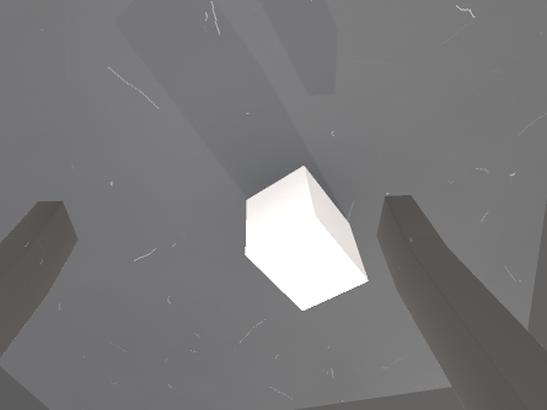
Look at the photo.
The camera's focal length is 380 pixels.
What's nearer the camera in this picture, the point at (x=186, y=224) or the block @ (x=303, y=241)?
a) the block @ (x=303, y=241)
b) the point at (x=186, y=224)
a
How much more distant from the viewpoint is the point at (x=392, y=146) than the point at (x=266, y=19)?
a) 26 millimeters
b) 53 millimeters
a
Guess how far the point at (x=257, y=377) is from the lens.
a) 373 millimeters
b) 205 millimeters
b
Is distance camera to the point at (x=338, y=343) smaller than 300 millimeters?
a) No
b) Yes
b
